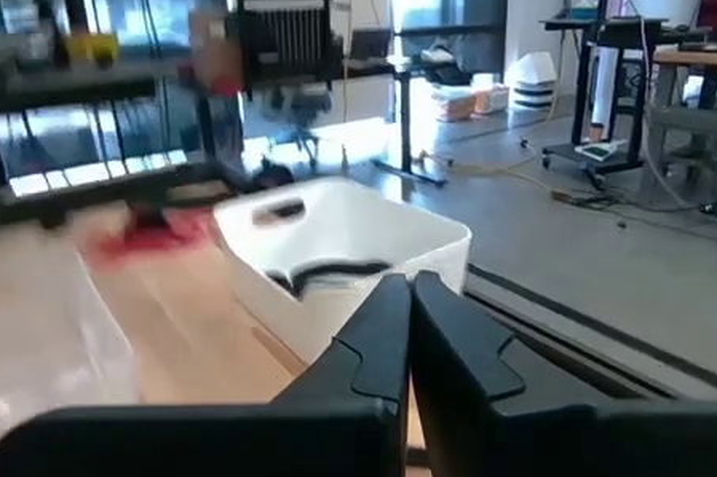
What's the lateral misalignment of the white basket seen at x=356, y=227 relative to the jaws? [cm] 1.9cm to the left
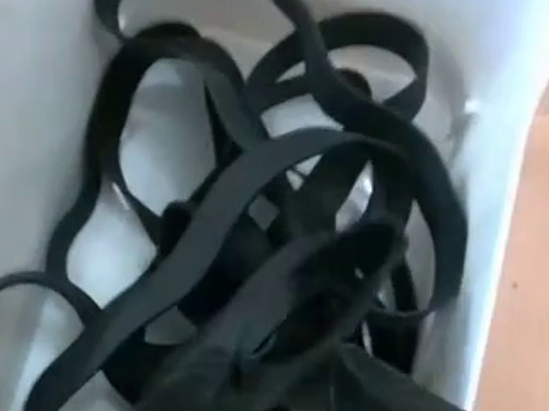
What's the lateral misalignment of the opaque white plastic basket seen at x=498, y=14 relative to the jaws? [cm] 6.4cm to the right
